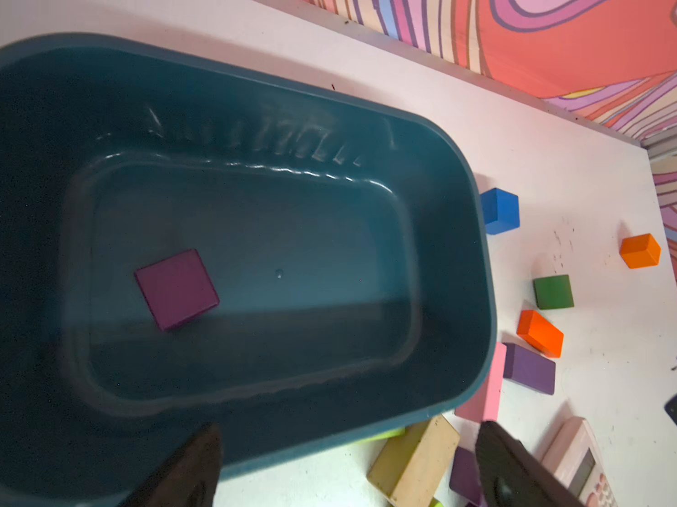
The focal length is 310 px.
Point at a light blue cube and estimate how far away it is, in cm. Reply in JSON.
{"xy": [499, 203], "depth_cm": 26.9}
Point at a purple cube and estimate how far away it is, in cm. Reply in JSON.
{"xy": [175, 282], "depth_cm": 14.6}
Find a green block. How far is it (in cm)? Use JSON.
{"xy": [554, 296], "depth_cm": 29.9}
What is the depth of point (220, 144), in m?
0.180
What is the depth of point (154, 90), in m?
0.138
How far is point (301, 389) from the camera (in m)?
0.190
